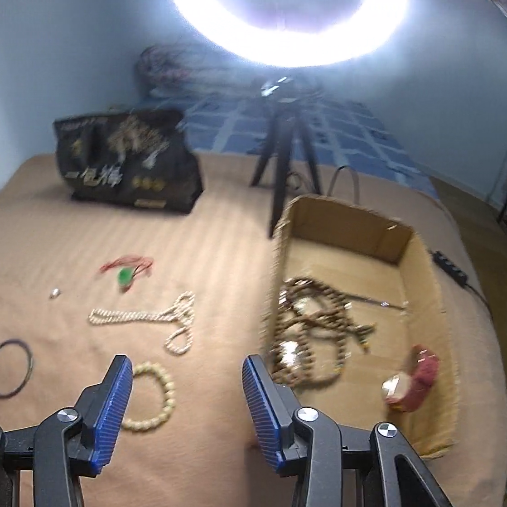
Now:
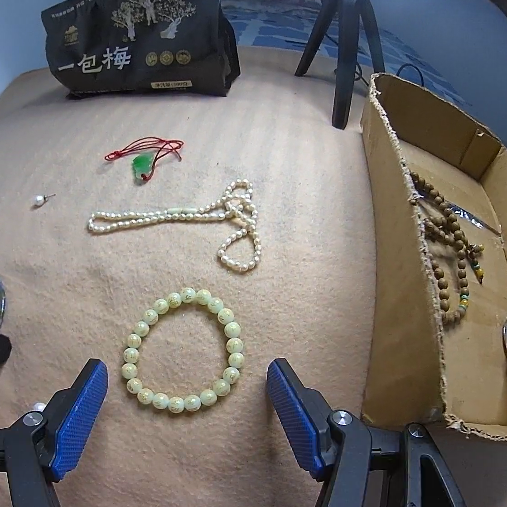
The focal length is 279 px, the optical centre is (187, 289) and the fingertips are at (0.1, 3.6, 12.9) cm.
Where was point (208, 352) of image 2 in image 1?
[155, 398]
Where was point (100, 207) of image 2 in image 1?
[97, 306]
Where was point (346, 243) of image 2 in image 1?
[249, 335]
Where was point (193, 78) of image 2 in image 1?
[167, 198]
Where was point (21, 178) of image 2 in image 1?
[39, 269]
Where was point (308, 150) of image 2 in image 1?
[239, 265]
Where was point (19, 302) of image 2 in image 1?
[42, 362]
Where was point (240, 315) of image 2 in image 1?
[175, 378]
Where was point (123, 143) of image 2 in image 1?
[113, 256]
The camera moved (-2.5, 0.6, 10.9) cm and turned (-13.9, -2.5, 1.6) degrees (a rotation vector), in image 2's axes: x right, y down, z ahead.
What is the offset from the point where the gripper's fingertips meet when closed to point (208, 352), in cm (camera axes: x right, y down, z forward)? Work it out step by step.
In image 1: (155, 398)
Lens distortion: too large to triangulate
Depth by eye ≈ 13.1 cm
Right of the camera = (x − centre x) × depth / focal length = (208 − 187) × 13.1 / 279 = 1.0 cm
Down from the camera = (y − centre y) × depth / focal length = (352 − 289) × 13.1 / 279 = 3.0 cm
From the fingertips = (right, down, depth) − fingertips = (1.0, 3.0, 13.1) − (0.1, 3.6, 12.9) = (0.9, -0.6, 0.2) cm
If I closed now, would that point be between the fingertips? yes
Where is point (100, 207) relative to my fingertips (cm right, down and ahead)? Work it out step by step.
In image 1: (97, 306)
Lens distortion: too large to triangulate
Depth by eye ≈ 18.3 cm
Right of the camera ≈ -6.0 cm
Down from the camera ≈ -5.7 cm
From the fingertips = (right, down, depth) − fingertips = (-6.0, -5.7, 18.3) − (0.1, 3.6, 12.9) = (-6.1, -9.3, 5.4) cm
If I closed now, would that point be between the fingertips? no
